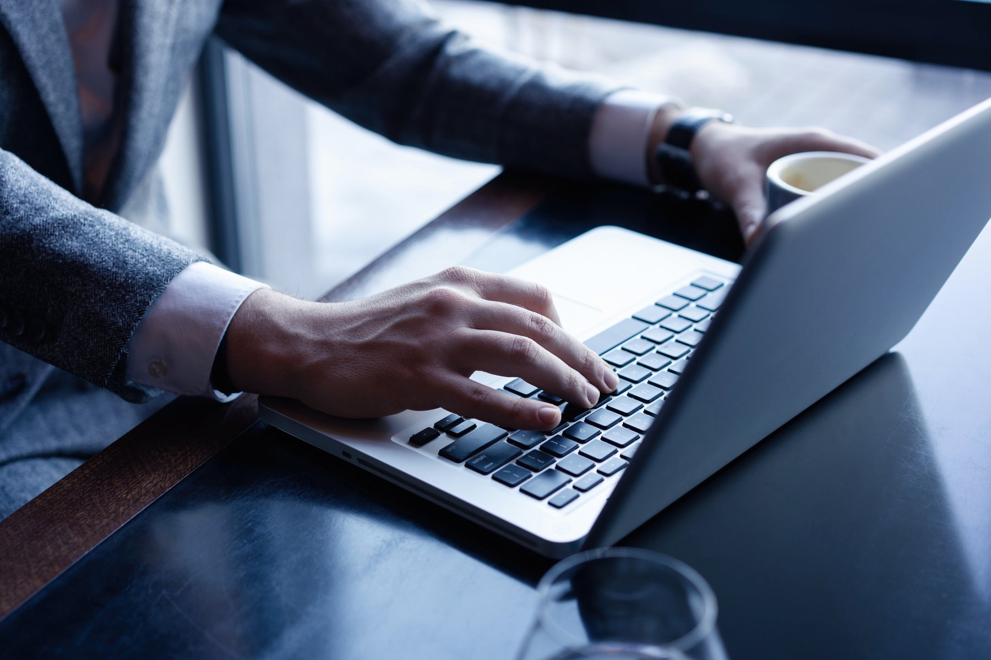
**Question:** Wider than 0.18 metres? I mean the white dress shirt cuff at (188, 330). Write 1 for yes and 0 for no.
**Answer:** 0

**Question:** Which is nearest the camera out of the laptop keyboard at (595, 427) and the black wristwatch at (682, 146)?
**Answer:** The laptop keyboard is nearer.

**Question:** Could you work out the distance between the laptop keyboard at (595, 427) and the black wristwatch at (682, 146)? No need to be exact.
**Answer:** roughly 0.42 metres

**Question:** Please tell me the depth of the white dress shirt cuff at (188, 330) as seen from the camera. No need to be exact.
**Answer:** Estimated at 0.87 metres.

